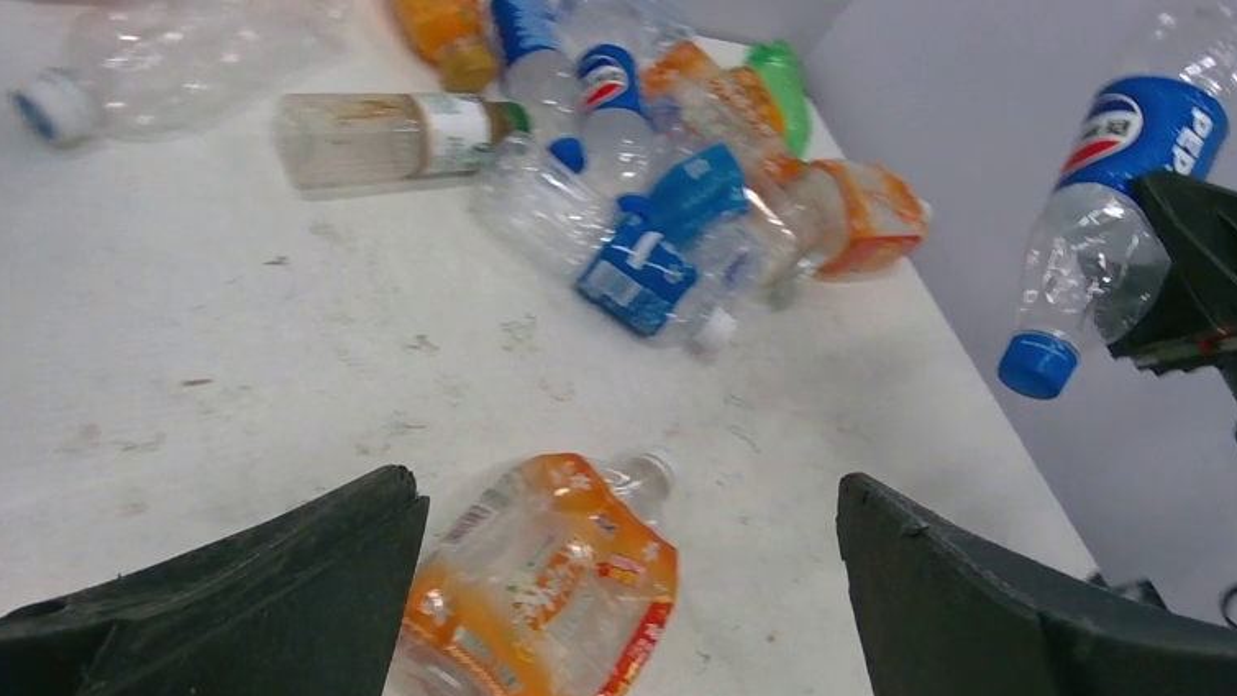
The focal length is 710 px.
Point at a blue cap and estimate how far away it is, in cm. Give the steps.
Location: (1042, 357)
Opposite edges: (1024, 394), (1051, 336)
Span in the image = sqrt((1051 - 1024)^2 + (394 - 336)^2) = 64 px
Actual span: about 2.8 cm
Distance from the camera = focal length * actual span / span in the image = 710 * 2.8 / 64 = 31.1 cm
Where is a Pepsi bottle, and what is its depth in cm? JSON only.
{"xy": [1157, 115], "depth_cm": 33.0}
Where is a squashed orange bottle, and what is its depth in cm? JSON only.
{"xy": [451, 41], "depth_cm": 53.4}
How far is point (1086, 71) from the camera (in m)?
0.69
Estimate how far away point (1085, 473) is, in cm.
74.8
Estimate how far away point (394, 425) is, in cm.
40.9
